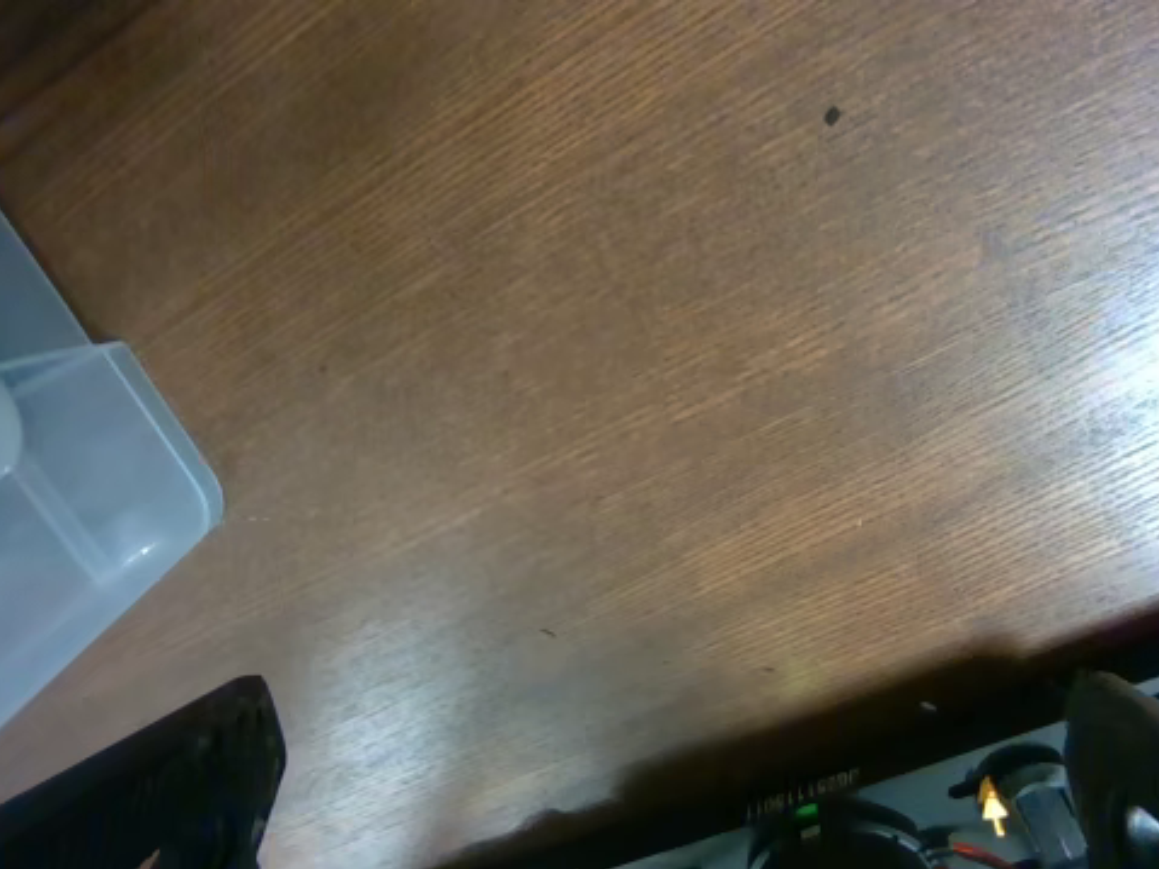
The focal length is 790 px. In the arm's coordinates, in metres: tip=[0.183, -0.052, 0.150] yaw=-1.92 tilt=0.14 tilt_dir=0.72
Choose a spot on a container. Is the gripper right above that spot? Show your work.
Container: at (52, 482)
Going straight down, the gripper lands at: (722, 363)
Gap right in the picture: about -0.251 m
Gap up in the picture: about -0.055 m
Picture right, in the arm's axes = (cos(yaw), sin(yaw)) = (cos(-1.92), sin(-1.92)) = (-0.342, -0.940)
Picture up, in the arm's axes = (-sin(yaw), cos(yaw)) = (0.940, -0.342)
Move = gap right * picture right + gap up * picture up = -0.251 * (-0.342, -0.940) + (-0.055) * (0.940, -0.342) = (0.034, 0.255) m
Target = tip + move = (0.183, -0.052) + (0.034, 0.255) = (0.217, 0.203) m
Distance to move = sqrt(0.034^2 + 0.255^2) = 0.257 m
Lined up (within 0.02 m)? 0.257 >= 0.02, so no
